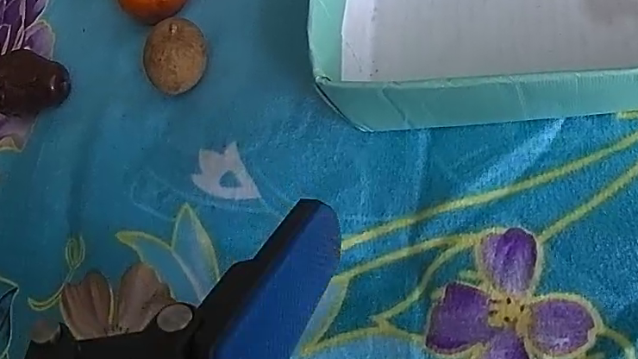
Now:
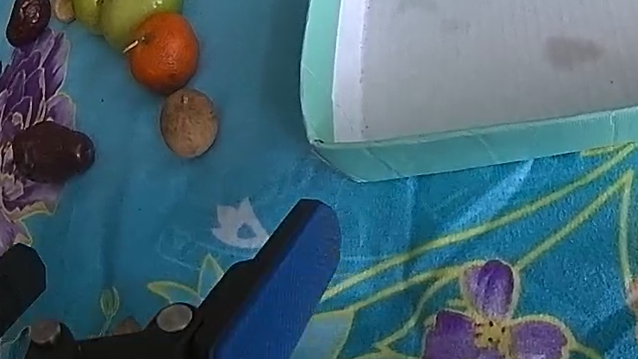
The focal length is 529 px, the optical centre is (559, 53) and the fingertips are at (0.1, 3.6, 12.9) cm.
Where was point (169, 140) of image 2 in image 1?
[152, 72]
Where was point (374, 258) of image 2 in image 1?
[377, 219]
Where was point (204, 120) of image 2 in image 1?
[193, 53]
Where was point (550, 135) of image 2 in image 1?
[597, 91]
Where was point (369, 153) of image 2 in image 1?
[383, 95]
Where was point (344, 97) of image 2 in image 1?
[354, 36]
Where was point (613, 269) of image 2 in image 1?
out of view
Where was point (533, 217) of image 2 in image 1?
[562, 183]
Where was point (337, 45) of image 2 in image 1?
out of view
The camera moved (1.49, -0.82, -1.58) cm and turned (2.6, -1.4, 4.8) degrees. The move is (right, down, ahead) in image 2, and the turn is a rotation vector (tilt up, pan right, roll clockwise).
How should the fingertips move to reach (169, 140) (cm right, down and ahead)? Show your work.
In image 1: (152, 72)
Lens distortion: too large to triangulate
Depth ~ 16.0 cm
Right of the camera ~ -14.9 cm
Down from the camera ~ 3.3 cm
From the fingertips = (right, down, depth) - fingertips = (-14.9, 3.3, 16.0) - (0.1, 3.6, 12.9) = (-15.0, -0.3, 3.1) cm
Would closing now pinch that exact spot? no
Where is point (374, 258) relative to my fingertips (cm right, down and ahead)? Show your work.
In image 1: (377, 219)
Lens distortion: too large to triangulate
Depth ~ 14.6 cm
Right of the camera ~ -5.6 cm
Down from the camera ~ 6.3 cm
From the fingertips = (right, down, depth) - fingertips = (-5.6, 6.3, 14.6) - (0.1, 3.6, 12.9) = (-5.7, 2.7, 1.7) cm
Would closing now pinch that exact spot? no
